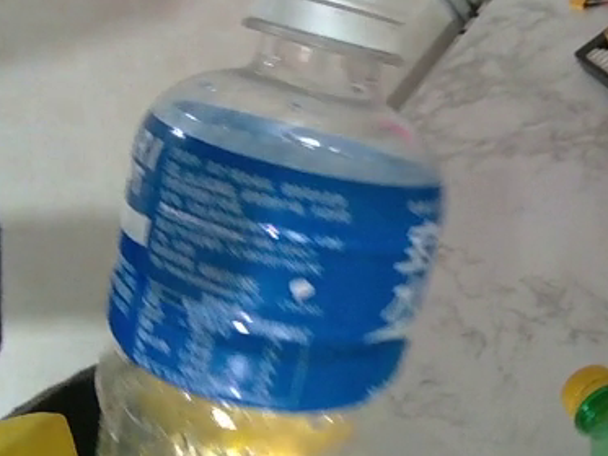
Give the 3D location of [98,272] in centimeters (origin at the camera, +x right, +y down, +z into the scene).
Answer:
(-19.6, 4.3, 65.1)

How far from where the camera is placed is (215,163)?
0.370 ft

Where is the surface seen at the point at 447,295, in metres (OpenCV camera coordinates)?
(0.105, 0.049, 0.459)

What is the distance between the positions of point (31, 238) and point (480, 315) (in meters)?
0.41

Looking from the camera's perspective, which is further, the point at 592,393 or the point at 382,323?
the point at 592,393

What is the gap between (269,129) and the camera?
0.380 ft

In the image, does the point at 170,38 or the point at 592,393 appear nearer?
the point at 592,393

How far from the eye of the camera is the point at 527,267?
421 mm

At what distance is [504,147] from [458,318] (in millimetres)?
167

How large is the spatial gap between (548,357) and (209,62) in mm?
449

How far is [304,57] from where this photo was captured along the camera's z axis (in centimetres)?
12.8

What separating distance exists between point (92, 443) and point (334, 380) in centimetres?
10.0

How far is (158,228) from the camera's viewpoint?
11.9cm

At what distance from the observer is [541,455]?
333 mm

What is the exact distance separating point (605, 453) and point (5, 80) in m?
0.55

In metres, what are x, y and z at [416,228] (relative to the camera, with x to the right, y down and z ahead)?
(0.022, 0.000, 0.122)

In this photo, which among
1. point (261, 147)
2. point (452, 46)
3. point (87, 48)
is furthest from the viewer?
point (452, 46)

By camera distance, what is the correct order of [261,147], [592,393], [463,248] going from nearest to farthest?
1. [261,147]
2. [592,393]
3. [463,248]

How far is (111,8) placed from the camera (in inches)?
23.91

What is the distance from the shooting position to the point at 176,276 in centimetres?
11.9

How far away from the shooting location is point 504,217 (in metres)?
0.47

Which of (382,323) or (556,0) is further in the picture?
(556,0)
